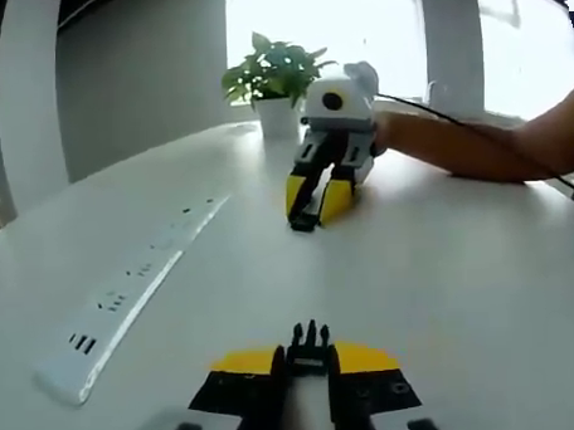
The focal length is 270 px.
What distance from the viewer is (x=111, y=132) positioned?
2324mm

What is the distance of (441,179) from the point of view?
36.8 centimetres

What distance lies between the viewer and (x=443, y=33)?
164.8cm

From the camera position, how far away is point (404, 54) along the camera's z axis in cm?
187.8

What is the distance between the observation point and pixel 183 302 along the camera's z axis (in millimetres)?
166

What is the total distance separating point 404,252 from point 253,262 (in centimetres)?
12.2

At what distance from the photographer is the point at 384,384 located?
7.4cm

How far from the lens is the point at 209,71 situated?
2.07 m

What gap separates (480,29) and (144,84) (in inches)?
128.18

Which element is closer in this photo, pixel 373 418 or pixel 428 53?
pixel 373 418

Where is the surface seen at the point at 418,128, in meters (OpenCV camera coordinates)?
(0.188, -0.126, 0.338)

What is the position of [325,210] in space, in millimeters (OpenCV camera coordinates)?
(37, -4, 258)

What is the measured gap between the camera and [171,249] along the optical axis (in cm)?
23.3

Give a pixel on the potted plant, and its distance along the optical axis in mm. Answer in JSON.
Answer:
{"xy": [272, 76], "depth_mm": 726}

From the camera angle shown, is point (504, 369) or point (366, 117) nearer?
point (504, 369)

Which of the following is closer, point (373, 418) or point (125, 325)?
point (373, 418)

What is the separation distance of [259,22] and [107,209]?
234.5 cm

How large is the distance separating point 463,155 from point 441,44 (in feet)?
7.37
